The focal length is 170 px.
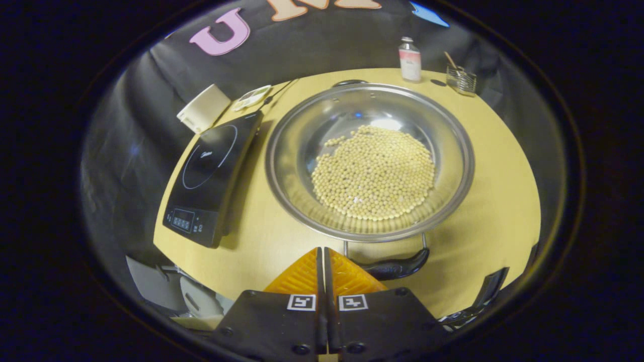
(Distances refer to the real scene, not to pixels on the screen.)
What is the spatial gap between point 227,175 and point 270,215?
110 millimetres

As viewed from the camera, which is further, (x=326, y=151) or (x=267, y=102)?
(x=267, y=102)

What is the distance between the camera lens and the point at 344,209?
20.6cm

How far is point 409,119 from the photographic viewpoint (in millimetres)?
215

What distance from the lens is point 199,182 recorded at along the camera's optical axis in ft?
0.839

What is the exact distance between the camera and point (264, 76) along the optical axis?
1.621 feet

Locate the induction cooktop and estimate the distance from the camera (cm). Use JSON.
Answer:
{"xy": [209, 176], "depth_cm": 25.7}

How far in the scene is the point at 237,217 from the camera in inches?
10.20

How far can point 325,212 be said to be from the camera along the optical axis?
198 mm

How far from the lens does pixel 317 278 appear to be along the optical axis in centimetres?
9.0

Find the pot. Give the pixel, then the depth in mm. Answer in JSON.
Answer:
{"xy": [370, 158], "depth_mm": 233}

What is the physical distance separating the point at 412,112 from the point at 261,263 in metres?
0.352

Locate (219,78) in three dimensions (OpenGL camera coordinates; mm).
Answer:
(-436, 512, -433)

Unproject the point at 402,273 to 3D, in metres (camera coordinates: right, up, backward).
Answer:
(0.086, -0.107, -0.133)

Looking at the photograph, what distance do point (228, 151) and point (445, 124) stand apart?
373mm

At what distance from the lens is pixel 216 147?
0.301 metres

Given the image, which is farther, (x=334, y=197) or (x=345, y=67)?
(x=345, y=67)

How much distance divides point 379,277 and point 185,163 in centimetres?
50.1

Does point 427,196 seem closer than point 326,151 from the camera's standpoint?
Yes
